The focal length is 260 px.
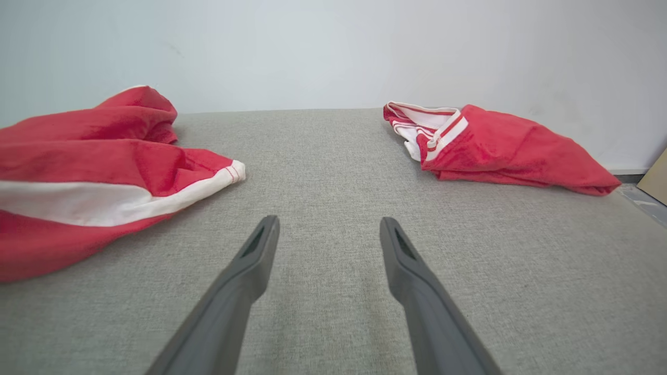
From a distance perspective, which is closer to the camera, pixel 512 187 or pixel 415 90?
pixel 512 187

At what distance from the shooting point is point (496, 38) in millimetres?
577

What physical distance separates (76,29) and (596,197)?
0.89 meters

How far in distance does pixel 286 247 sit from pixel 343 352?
0.245ft

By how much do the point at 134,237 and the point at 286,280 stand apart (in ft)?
0.39

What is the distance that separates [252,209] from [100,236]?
0.322ft

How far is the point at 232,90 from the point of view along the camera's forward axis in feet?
1.93

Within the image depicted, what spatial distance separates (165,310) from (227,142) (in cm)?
19.3

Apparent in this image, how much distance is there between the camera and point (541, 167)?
0.24 m

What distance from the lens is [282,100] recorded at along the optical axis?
24.15 inches

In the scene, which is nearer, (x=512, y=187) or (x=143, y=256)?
(x=143, y=256)

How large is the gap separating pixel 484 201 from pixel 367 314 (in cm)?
15.2

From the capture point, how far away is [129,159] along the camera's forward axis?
18.1 centimetres

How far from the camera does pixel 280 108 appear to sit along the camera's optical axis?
0.62 metres

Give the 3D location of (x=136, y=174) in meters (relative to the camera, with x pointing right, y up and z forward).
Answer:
(-0.142, 0.009, 0.182)

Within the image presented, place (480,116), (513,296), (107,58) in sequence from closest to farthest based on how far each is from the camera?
(513,296)
(480,116)
(107,58)

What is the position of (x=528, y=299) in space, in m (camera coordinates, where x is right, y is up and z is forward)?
(0.127, -0.073, 0.163)

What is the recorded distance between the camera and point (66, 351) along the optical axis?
130mm

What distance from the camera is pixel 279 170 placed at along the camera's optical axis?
9.79 inches

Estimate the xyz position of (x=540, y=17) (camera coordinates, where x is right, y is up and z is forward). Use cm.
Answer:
(47.4, 38.6, 55.9)

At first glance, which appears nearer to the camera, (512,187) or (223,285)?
(223,285)

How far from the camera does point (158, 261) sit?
0.553 ft

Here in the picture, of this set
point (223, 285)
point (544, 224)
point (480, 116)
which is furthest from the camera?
point (480, 116)
